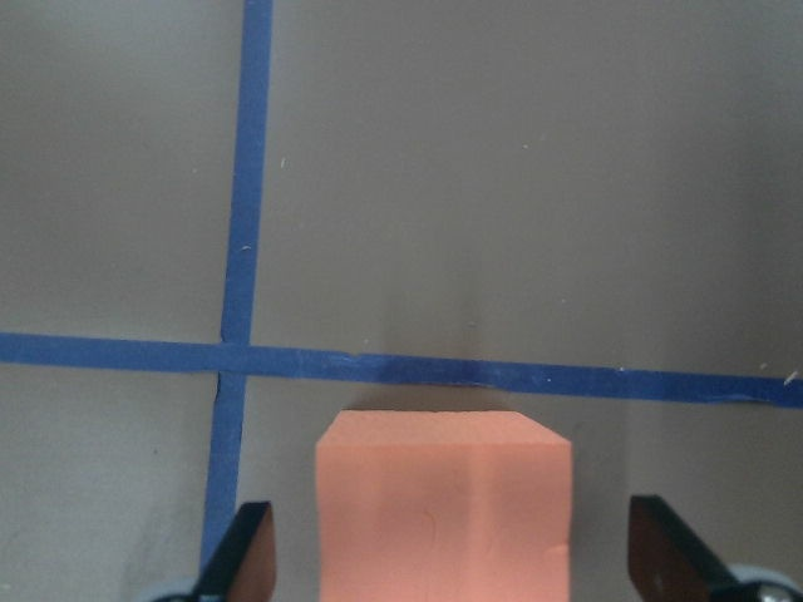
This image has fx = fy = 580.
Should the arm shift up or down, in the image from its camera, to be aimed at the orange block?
Up.
